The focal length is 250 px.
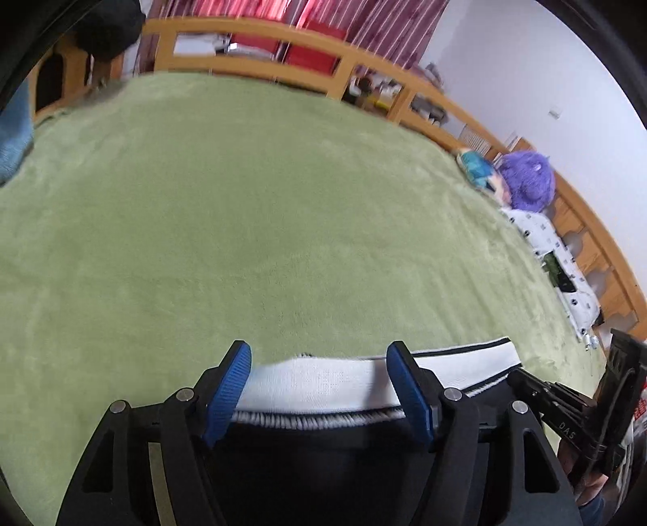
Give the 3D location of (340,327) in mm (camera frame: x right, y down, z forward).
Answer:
(18, 41, 215)

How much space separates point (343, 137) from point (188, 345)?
0.573 m

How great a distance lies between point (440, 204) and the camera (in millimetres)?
512

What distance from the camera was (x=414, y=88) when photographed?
72.2cm

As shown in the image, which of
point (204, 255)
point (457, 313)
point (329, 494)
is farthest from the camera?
point (457, 313)

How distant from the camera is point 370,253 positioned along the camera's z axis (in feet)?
0.968

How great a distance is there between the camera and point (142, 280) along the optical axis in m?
0.171

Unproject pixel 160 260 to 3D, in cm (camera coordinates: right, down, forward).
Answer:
(-14.0, -1.8, 18.8)

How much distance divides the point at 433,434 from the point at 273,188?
31.4 centimetres

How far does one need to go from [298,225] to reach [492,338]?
1.012 ft

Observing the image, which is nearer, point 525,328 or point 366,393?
point 366,393

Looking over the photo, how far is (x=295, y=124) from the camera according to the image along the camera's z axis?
49.0 cm

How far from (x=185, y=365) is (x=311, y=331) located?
0.340 ft

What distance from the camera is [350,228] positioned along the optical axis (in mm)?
311

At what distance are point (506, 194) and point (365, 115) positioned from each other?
73.7cm

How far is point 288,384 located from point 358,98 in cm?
189.5

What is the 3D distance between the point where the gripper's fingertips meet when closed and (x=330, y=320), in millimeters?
86

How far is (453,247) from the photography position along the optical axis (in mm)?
400

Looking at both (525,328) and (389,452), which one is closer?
(389,452)

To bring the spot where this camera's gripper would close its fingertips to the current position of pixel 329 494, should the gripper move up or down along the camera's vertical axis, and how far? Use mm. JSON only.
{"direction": "down", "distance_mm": 76}

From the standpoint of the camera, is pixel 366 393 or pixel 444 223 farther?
pixel 444 223

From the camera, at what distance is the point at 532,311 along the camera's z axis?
40.5cm

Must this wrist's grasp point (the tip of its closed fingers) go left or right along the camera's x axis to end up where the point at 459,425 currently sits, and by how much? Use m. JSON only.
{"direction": "right", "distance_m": 0.043}

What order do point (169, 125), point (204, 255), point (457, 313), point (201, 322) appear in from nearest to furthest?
point (201, 322)
point (204, 255)
point (457, 313)
point (169, 125)

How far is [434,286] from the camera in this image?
0.305 meters

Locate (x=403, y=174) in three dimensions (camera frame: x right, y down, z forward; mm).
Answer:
(199, -251, 528)

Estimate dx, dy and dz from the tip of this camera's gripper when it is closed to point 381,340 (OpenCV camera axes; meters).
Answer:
(0.058, 0.021, 0.092)
